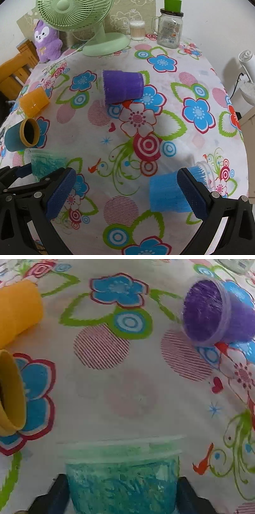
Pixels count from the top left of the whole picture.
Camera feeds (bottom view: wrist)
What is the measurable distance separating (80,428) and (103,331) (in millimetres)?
102

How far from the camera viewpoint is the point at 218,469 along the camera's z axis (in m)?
0.150

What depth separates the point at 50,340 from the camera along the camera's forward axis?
0.185 m

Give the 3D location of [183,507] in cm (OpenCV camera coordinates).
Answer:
(3.1, 6.3, 8.5)

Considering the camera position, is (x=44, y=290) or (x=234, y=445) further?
(x=44, y=290)

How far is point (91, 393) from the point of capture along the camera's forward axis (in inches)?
6.49

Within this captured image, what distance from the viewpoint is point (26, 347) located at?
0.586 feet

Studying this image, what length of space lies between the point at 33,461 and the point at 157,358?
14.7 centimetres

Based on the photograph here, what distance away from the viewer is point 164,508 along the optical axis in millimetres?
83

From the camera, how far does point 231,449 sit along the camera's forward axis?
0.159m

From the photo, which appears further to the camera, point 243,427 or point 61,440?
point 243,427

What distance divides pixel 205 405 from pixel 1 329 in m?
0.201

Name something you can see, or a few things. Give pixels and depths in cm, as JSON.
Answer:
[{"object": "green cup", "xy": [122, 501], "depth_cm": 7.6}]

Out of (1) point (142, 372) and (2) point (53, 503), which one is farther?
(1) point (142, 372)

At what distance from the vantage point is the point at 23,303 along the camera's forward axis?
151 millimetres

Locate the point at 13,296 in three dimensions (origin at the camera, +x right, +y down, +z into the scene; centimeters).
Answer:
(-10.1, -8.9, 14.3)

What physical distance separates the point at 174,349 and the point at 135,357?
4.5 cm

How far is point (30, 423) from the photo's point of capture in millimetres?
147
